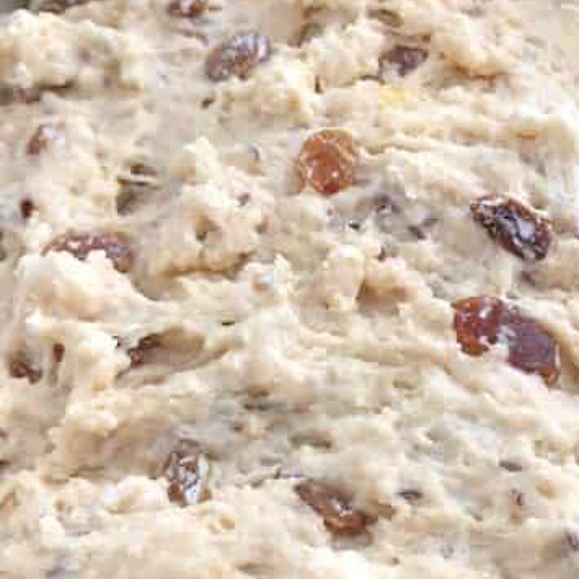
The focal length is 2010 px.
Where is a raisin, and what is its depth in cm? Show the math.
Location: (508, 333)
Endpoints: (454, 307), (558, 364)
Size in the image = √((558 − 454)² + (364 − 307)²) = 119 px
True size ≈ 2.2 cm
Distance = focal length × true size ÷ size in the image = 2010 × 2.2 ÷ 119 = 37.2 cm
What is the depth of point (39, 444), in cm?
36.7
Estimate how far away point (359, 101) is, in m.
0.41
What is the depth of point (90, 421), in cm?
35.9
